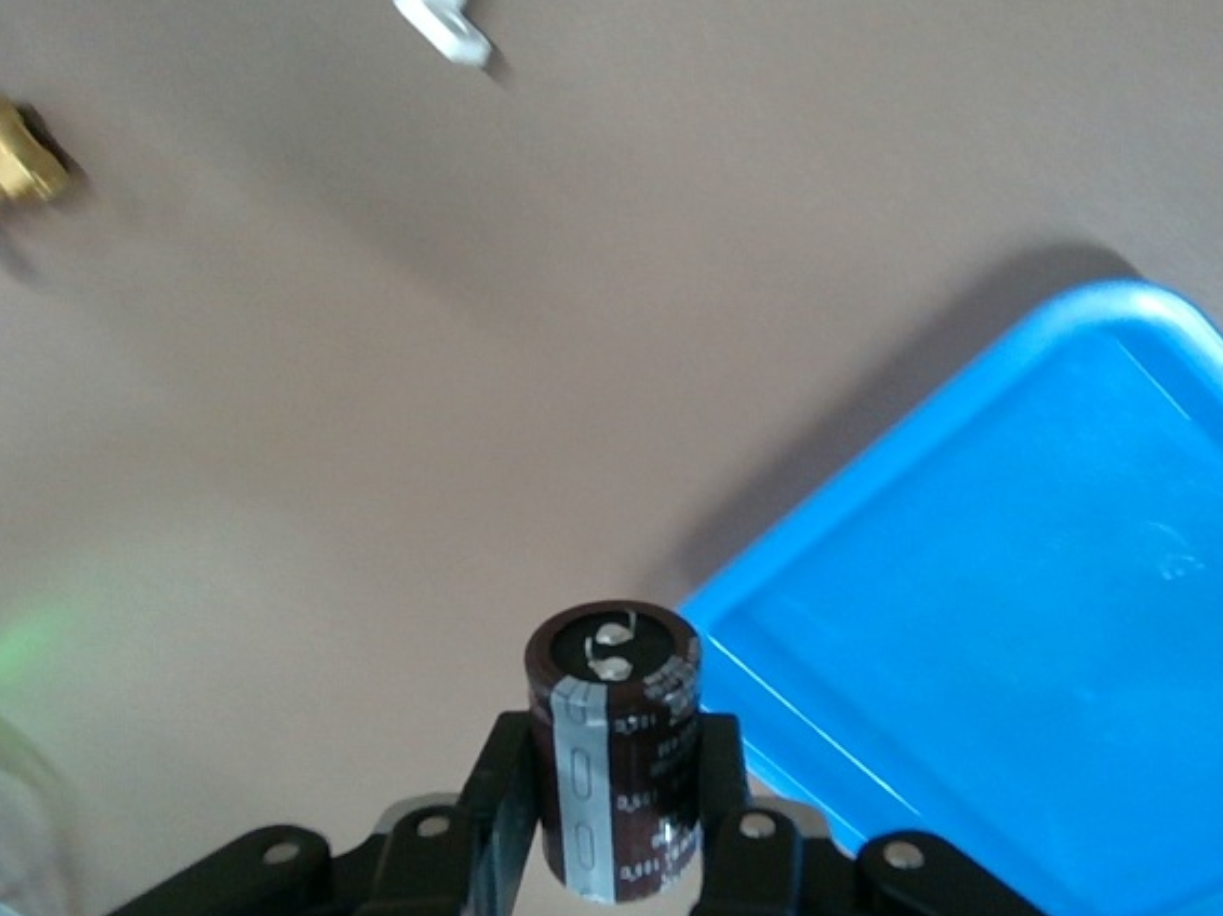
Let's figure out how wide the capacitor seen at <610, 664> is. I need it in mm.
I'd say 26 mm.
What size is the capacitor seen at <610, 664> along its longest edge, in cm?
Probably 5.0 cm.
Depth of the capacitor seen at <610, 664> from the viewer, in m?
Roughly 0.136 m.
